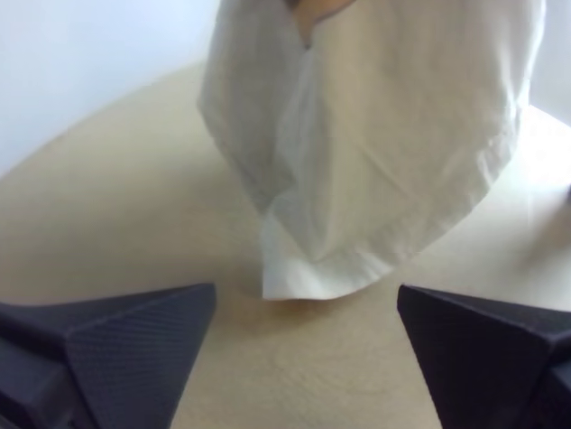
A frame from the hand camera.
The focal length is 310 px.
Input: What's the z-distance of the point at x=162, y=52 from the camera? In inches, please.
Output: 22.6 inches
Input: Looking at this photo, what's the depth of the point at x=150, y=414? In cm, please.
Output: 6.3 centimetres
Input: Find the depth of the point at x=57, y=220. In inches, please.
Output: 10.2 inches
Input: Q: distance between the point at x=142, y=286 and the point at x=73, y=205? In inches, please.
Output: 5.8 inches
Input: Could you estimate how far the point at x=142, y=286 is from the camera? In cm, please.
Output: 21.1 centimetres
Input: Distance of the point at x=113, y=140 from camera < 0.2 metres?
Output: No
